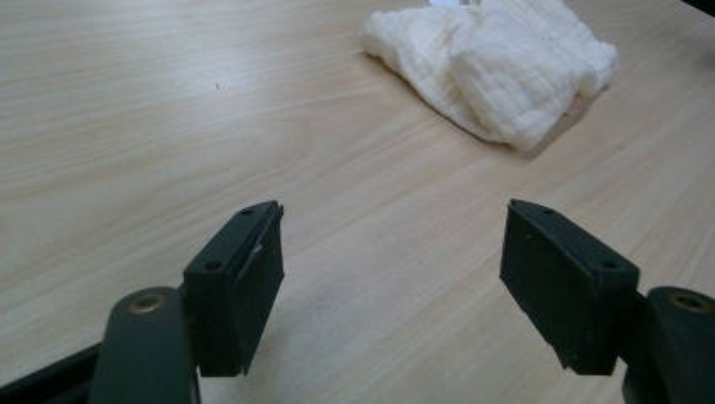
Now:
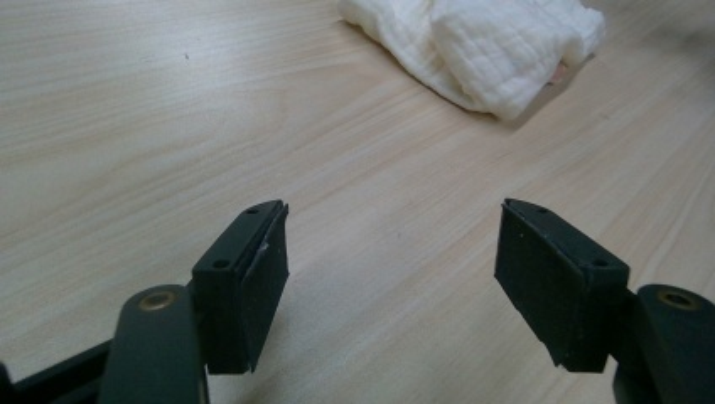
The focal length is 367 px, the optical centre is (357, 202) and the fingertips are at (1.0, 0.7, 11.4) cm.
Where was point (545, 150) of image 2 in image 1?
[561, 180]
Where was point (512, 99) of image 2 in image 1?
[528, 130]
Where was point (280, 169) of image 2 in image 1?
[304, 196]
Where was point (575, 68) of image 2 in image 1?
[590, 99]
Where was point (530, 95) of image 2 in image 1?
[546, 126]
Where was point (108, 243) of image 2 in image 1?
[143, 265]
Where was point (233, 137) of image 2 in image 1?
[260, 164]
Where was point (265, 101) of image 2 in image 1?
[291, 130]
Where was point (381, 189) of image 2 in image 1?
[401, 217]
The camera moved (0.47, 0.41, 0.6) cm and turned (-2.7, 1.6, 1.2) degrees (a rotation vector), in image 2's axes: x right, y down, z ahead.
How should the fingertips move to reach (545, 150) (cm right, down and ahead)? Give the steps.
Match in image 1: (561, 180)
Lens distortion: small
Corrected for the turn = (561, 180) rotated by (2.7, -1.6, -1.2) degrees = (548, 159)
Parallax in y = 159 − 150 = 9 px, too small to triangulate
Depth by eye ≈ 19.8 cm
Right of the camera = (x − centre x) × depth ÷ focal length = (545 − 357) × 19.8 ÷ 367 = 10.1 cm
Down from the camera = (y − centre y) × depth ÷ focal length = (150 − 202) × 19.8 ÷ 367 = -2.8 cm
Offset = (right, down, depth) − fingertips = (10.1, -2.8, 19.8) − (1.0, 0.7, 11.4) = (9.1, -3.5, 8.4) cm
Between the fingers? no
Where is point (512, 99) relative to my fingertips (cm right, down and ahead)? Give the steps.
Match in image 1: (528, 130)
Lens distortion: small
Corrected for the turn = (528, 130) rotated by (2.7, -1.6, -1.2) degrees = (516, 109)
Parallax in y = 109 − 99 = 10 px
Pixels from centre = 109 − 202 = -93 px
Depth = (focal length × move down − pixels from centre × move ahead) ÷ parallax = (367 × 0.41 − (-93) × 0.6) ÷ 10 = (150.47 − (-55.8)) ÷ 10 = 206.27 ÷ 10 = 20.6 cm
Right of the camera = (x − centre x) × depth ÷ focal length = (512 − 357) × 20.6 ÷ 367 = 8.7 cm
Down from the camera = (y − centre y) × depth ÷ focal length = (99 − 202) × 20.6 ÷ 367 = -5.8 cm
Offset = (right, down, depth) − fingertips = (8.7, -5.8, 20.6) − (1.0, 0.7, 11.4) = (7.7, -6.5, 9.2) cm
Between the fingers? no
